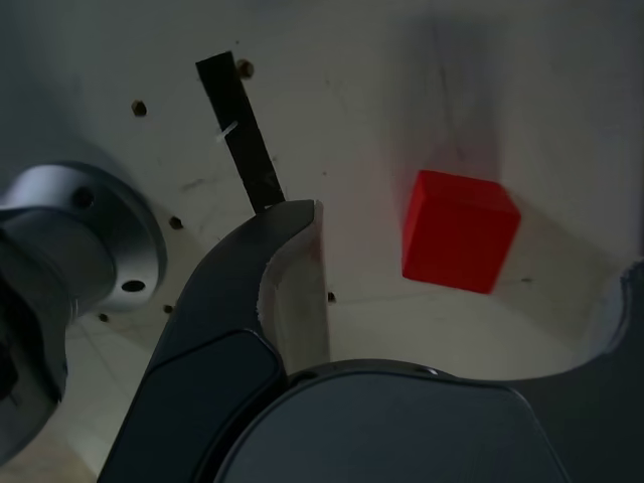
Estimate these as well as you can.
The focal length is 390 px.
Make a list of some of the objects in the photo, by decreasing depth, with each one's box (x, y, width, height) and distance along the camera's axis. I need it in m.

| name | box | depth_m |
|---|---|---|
| black tape strip | [196, 51, 89, 162] | 0.193 |
| red cube | [403, 171, 117, 123] | 0.160 |

